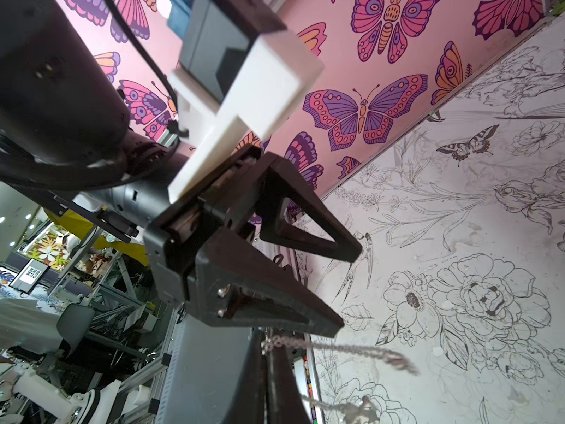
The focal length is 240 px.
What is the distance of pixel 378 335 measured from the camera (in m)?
0.376

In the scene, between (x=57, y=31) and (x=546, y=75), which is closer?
(x=57, y=31)

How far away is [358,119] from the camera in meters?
0.632

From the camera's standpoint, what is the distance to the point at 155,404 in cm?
63.6

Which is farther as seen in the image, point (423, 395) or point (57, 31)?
point (423, 395)

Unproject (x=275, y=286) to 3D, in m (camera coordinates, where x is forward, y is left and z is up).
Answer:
(0.122, 0.004, -0.035)

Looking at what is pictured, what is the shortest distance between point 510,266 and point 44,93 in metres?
0.462

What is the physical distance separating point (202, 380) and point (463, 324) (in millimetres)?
556

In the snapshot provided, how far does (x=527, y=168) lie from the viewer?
36.7cm

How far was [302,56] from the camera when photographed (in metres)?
0.091

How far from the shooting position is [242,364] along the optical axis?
1.695ft

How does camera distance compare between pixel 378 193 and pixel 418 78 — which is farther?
pixel 418 78

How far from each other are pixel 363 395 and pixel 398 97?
59.6 cm

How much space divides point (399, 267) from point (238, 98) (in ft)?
1.314

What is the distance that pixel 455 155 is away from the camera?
45.8 centimetres

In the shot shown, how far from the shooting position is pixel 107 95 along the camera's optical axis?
120 millimetres

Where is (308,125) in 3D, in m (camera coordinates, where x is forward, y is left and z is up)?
(0.627, -0.064, 0.210)
